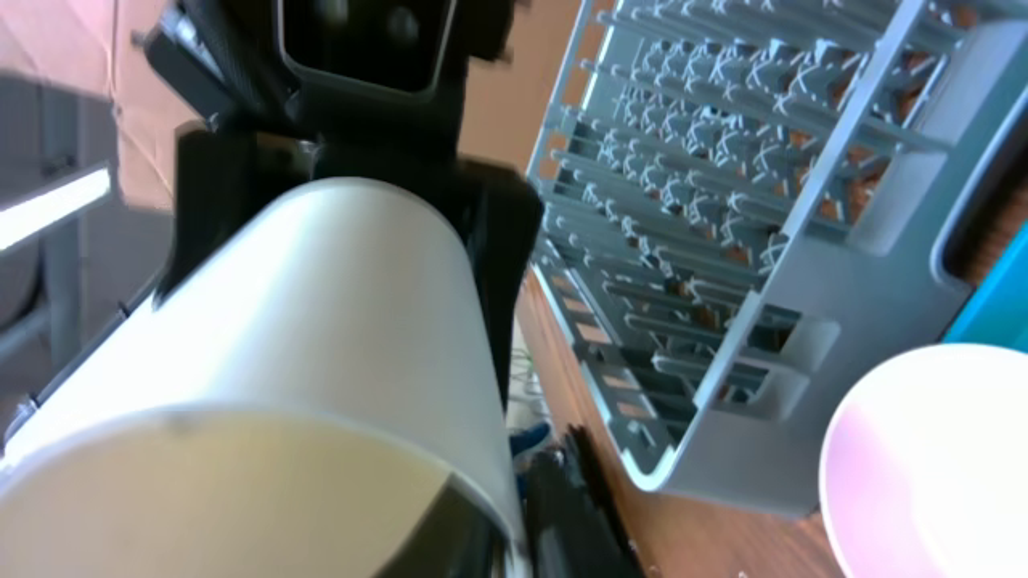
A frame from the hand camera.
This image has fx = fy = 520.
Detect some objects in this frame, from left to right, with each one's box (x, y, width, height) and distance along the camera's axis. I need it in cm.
- gray plastic dish rack: [528, 0, 500, 517], 33.5 cm
- pink cup: [819, 344, 209, 234], 23.7 cm

